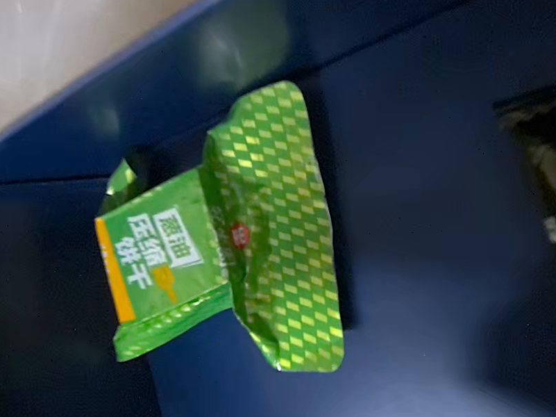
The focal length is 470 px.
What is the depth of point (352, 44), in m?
0.113
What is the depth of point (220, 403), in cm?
15.4
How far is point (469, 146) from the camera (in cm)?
10.8
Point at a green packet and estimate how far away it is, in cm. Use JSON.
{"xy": [216, 242], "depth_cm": 12.2}
